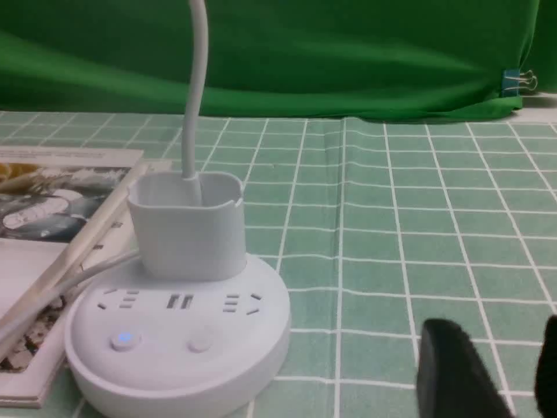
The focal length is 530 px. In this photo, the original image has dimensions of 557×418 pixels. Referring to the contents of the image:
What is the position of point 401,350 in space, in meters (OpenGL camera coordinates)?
(0.077, -0.090, -0.327)

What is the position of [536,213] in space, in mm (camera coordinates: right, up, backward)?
(228, -4, -455)

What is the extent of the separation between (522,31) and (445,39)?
0.085 metres

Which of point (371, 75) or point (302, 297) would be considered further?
point (371, 75)

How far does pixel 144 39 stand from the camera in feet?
2.229

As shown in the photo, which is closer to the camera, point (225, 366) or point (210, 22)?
point (225, 366)

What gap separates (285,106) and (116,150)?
0.770 feet

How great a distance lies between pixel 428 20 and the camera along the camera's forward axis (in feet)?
1.991

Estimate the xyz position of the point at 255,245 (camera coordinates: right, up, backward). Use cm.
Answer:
(-1.9, -3.0, -43.1)

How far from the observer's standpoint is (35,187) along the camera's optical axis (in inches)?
17.87

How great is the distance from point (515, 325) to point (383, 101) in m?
0.373

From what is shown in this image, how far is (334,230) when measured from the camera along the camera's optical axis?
446 millimetres

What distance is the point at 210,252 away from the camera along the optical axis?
1.090 feet

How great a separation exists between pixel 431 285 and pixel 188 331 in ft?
0.591

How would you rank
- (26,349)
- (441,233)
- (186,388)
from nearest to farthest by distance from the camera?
(186,388) → (26,349) → (441,233)

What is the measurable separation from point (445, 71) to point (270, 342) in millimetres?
456

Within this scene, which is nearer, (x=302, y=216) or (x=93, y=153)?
(x=302, y=216)

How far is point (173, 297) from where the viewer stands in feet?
1.092

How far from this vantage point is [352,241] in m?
0.430

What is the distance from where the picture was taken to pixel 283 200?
0.492m

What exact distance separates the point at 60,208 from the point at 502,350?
0.337m

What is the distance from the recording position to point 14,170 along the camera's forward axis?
1.583 feet

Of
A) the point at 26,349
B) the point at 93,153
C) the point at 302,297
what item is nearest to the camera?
the point at 26,349
